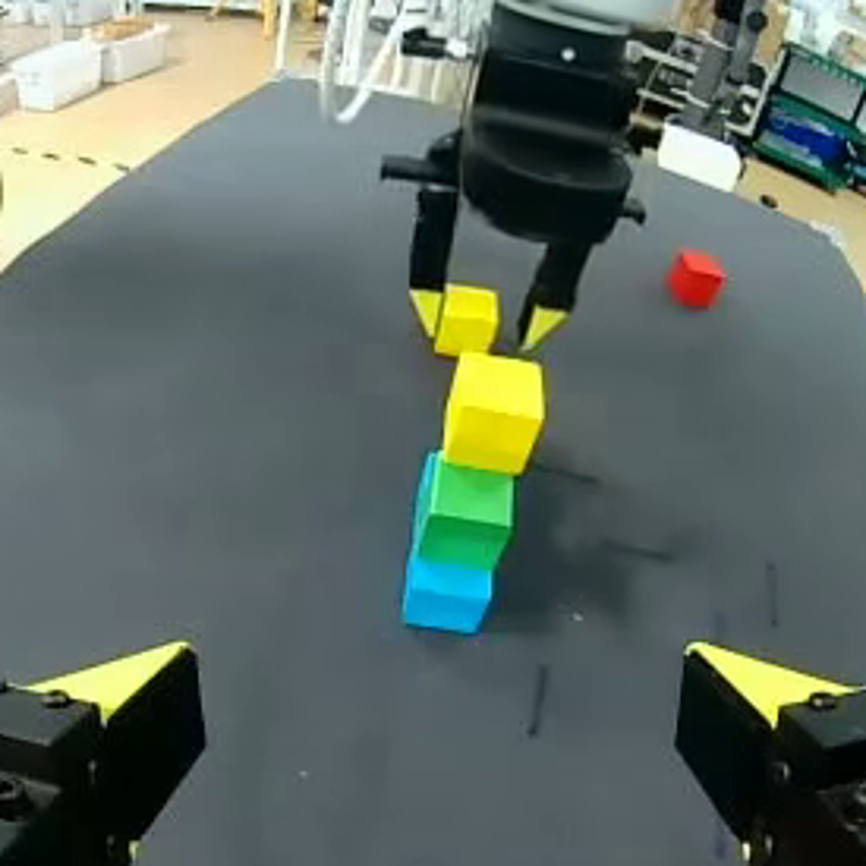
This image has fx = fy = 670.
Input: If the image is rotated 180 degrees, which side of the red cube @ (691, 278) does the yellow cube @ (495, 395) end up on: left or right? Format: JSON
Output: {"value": "right"}
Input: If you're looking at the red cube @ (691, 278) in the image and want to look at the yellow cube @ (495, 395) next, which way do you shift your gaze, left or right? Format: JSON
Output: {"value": "left"}
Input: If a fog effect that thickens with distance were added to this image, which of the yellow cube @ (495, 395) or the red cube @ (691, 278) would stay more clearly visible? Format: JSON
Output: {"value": "the yellow cube"}
